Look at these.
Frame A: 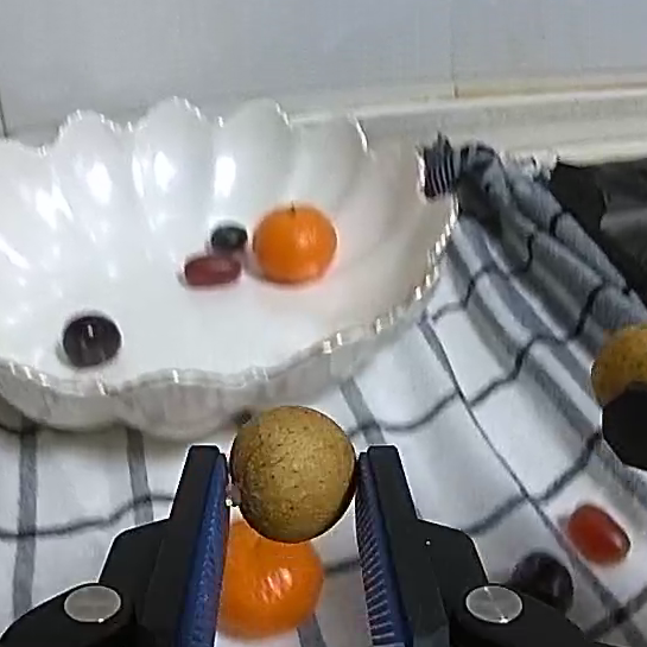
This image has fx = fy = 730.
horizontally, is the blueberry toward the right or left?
left
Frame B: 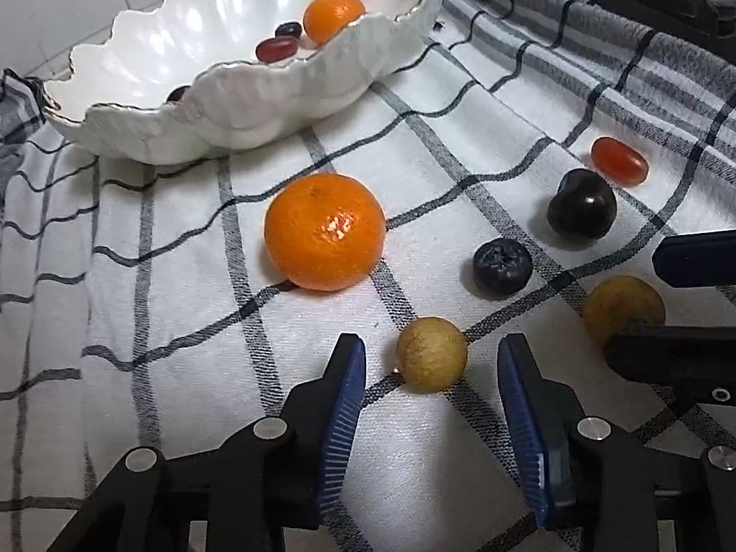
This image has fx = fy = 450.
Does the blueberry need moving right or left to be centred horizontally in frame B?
left
